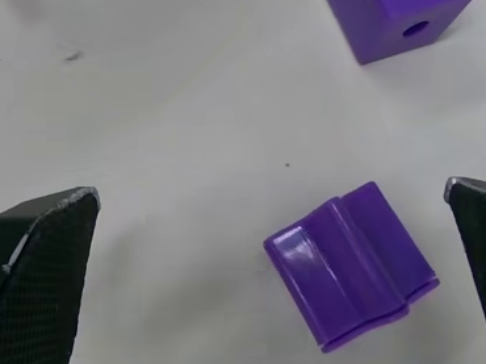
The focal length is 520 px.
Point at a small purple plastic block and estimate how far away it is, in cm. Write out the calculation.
Position in the image: (351, 267)
Endpoints: (319, 207), (385, 324)
Apparent size = sqrt((385 - 319)**2 + (324 - 207)**2) = 134 px
Actual size ~ 3.0 cm
Depth = focal length * actual size / apparent size = 520 * 3.0 / 134 = 11.6 cm
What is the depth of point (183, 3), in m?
0.163
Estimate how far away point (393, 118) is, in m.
0.155
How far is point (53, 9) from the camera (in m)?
0.159
